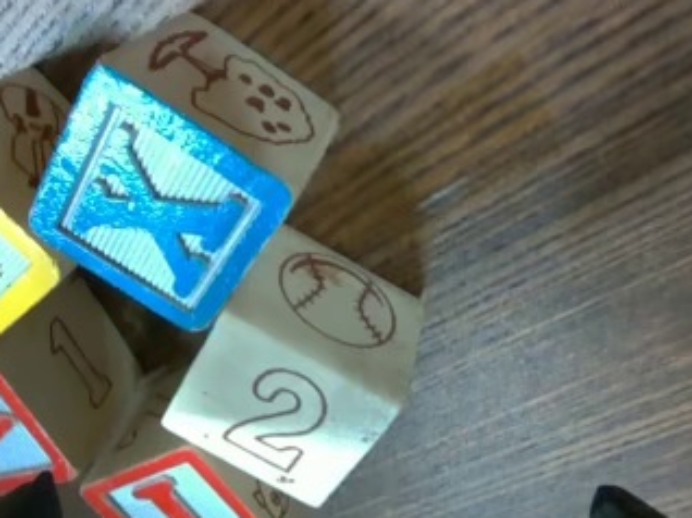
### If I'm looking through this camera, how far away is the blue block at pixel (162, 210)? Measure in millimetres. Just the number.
93

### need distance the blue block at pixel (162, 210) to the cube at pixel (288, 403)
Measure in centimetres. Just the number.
4

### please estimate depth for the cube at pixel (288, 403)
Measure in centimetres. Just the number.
11

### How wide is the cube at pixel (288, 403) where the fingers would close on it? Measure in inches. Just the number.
1

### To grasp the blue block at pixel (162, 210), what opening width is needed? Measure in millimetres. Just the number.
29

